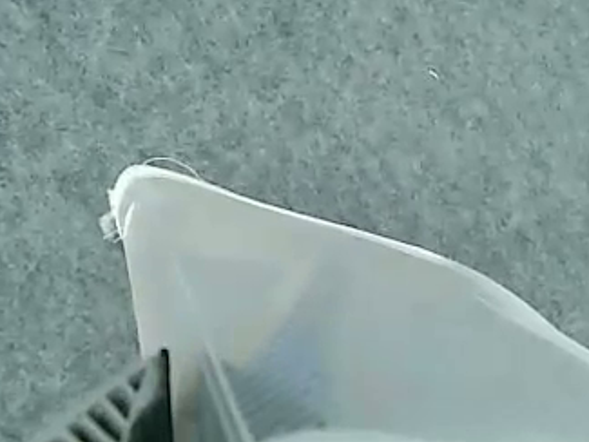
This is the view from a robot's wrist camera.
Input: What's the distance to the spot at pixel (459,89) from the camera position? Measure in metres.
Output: 0.352 m from the camera.
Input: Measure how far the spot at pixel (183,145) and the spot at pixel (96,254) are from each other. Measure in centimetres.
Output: The distance is about 5.1 cm.
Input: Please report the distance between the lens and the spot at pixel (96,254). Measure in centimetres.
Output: The depth is 27.0 cm.
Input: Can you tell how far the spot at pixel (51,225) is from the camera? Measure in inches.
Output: Somewhere near 10.5 in.
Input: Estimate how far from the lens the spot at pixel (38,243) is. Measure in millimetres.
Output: 263 mm from the camera.
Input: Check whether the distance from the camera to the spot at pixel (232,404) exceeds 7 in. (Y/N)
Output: N
